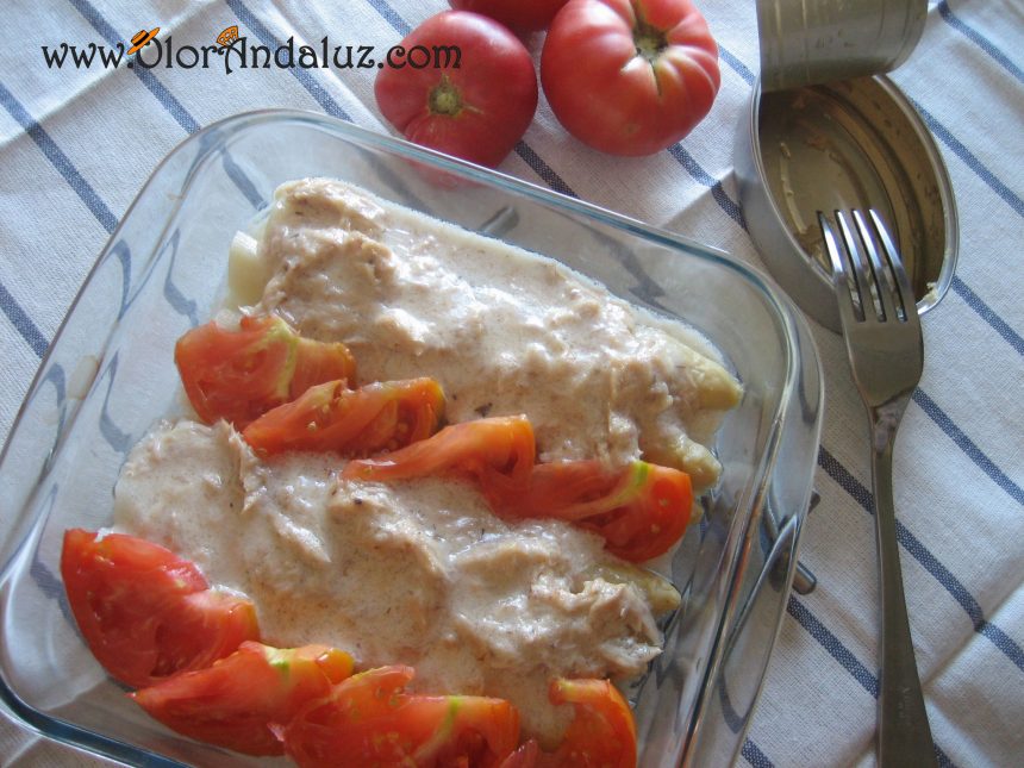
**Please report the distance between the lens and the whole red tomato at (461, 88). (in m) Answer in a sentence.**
The scene depth at the whole red tomato at (461, 88) is 0.492 metres.

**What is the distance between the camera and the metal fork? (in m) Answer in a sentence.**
The distance between the lens and the metal fork is 0.491 metres.

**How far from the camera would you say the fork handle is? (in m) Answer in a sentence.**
The estimated depth of the fork handle from the camera is 0.476 metres.

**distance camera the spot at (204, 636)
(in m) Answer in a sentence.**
In this image, the depth of the spot at (204, 636) is roughly 0.417 metres.

